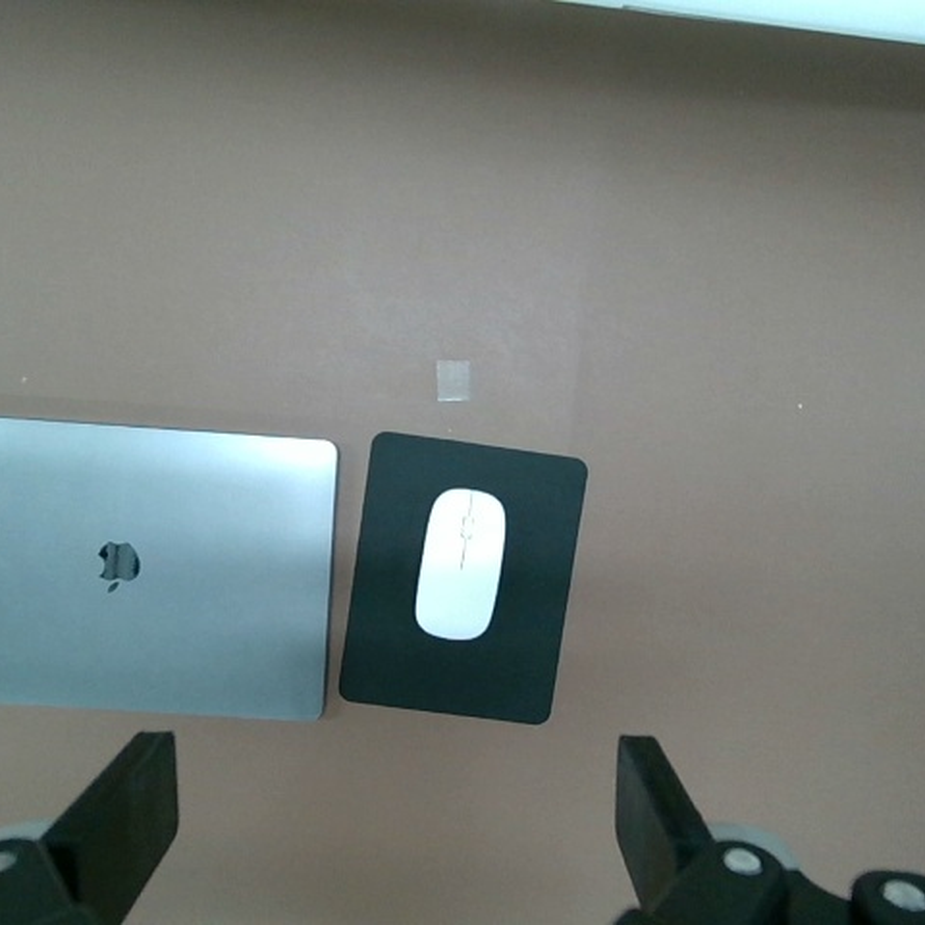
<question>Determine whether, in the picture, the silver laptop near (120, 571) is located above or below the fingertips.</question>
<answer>Above.</answer>
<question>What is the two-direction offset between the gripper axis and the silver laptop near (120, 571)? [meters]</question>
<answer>0.227 to the left, 0.044 down</answer>
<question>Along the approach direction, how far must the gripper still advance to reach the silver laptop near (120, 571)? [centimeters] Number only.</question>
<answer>37.5</answer>
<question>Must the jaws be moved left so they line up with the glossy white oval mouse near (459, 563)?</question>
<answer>No.</answer>
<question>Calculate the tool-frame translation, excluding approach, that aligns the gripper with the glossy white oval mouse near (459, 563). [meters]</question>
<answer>0.020 to the right, 0.043 down</answer>
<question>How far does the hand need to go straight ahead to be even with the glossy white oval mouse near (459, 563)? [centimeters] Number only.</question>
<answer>39.7</answer>
